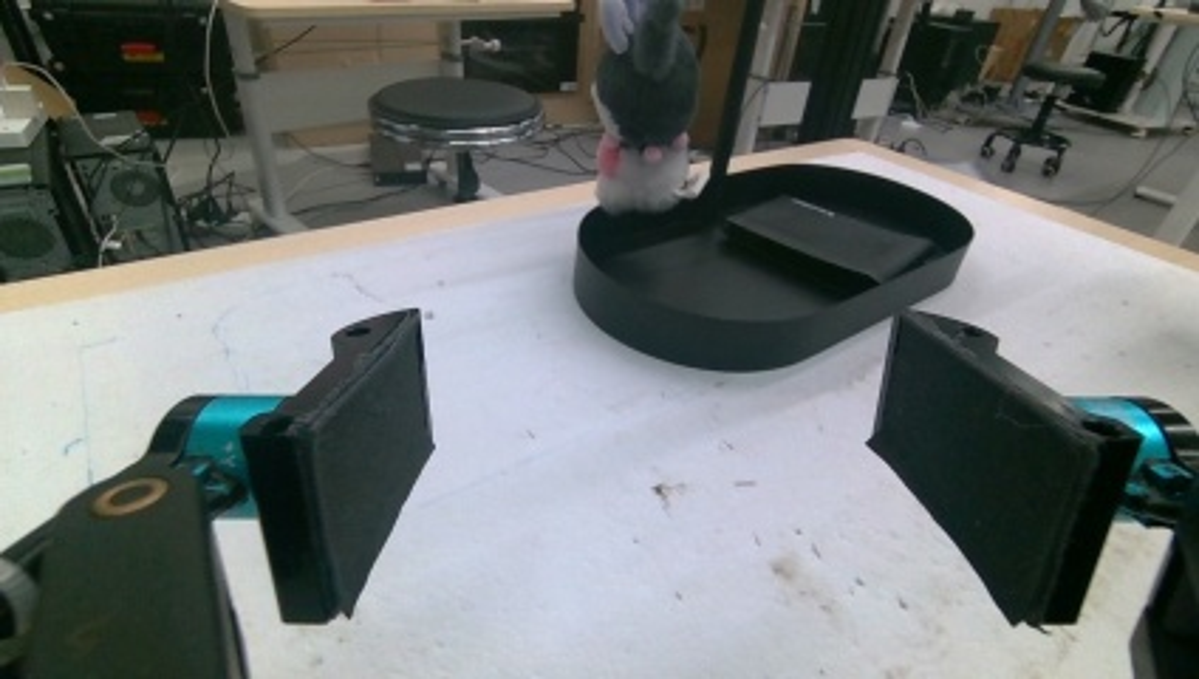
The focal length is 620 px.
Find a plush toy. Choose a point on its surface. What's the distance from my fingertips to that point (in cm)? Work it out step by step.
Where the fingertips would meet: pixel (652, 380), depth ≈ 11.4 cm
Plush toy: pixel (646, 77), depth ≈ 31.3 cm
Forward = object depth - fingertip depth = 31.3 - 11.4 = 19.9 cm
Right of the fingertips ≈ 1.4 cm
Down from the fingertips ≈ -14.1 cm
Straight-line distance = √(forward² + right² + down²) = √(19.9² + 1.4² + (-14.1)²) = 24.4 cm
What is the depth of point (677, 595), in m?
0.199
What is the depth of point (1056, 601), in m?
0.072
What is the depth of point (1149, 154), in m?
3.209
